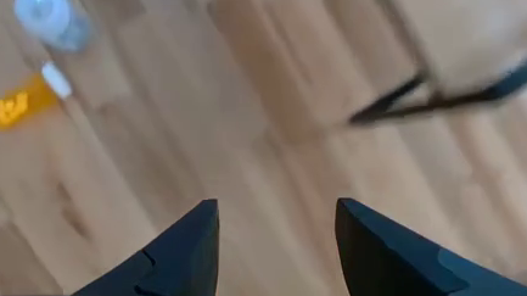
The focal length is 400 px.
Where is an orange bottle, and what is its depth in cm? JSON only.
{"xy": [37, 96], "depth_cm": 31.7}
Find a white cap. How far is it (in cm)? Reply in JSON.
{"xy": [59, 83], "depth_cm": 30.5}
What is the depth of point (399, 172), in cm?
35.2
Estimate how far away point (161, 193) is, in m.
0.329
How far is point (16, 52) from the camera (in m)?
0.317
